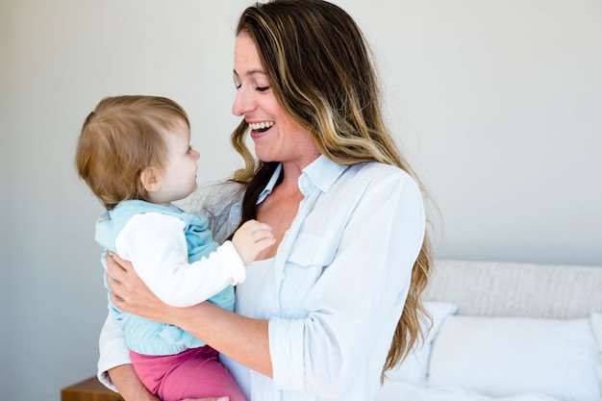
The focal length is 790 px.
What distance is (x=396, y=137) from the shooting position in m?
3.34

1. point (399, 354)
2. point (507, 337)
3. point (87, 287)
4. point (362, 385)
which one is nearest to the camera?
point (362, 385)

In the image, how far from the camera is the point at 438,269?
10.8ft

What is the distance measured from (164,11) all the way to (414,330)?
2.57 metres

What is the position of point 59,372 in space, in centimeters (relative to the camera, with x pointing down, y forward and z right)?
(87, 401, -123)

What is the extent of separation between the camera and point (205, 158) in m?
3.75

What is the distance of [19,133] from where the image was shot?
4.00m

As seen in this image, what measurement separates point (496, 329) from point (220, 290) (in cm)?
183

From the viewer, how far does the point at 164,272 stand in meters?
1.33

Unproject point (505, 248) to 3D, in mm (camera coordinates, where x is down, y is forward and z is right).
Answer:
(204, 3354, 866)

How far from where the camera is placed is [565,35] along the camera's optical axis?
319cm

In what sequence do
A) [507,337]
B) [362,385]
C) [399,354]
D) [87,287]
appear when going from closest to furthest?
[362,385], [399,354], [507,337], [87,287]

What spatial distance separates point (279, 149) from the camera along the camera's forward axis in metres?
1.62

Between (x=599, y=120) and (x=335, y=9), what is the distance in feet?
6.43

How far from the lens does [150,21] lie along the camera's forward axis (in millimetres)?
3807

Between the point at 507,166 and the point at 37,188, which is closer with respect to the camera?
the point at 507,166

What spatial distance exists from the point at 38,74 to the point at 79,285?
42.4 inches

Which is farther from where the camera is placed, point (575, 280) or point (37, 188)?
point (37, 188)

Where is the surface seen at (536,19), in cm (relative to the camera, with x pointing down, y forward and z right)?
(-73, 321, 95)

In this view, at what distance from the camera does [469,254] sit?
342 centimetres

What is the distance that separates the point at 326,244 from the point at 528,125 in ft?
6.94

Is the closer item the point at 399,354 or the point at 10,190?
the point at 399,354

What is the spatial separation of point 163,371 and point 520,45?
7.56ft
